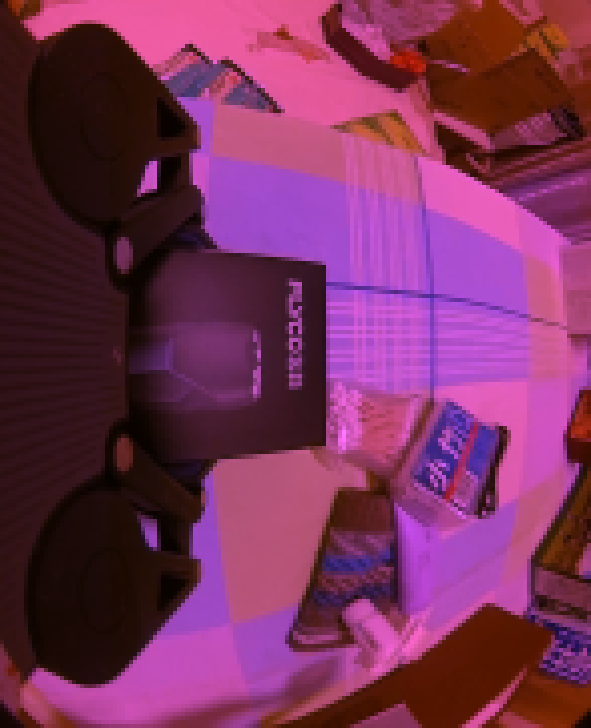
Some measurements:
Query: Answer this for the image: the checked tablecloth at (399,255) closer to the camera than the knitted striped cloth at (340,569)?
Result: no
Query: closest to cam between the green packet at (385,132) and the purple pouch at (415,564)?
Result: the purple pouch
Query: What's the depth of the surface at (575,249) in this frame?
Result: 13.7 in
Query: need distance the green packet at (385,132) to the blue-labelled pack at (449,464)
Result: 20.2 in
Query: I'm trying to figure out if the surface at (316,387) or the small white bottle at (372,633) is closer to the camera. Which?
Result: the surface at (316,387)
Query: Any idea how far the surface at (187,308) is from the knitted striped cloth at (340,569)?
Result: 7.2 in
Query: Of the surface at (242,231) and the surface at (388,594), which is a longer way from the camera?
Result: the surface at (388,594)
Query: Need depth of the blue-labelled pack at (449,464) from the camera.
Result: 7.5 in
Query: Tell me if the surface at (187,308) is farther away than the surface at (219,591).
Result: no
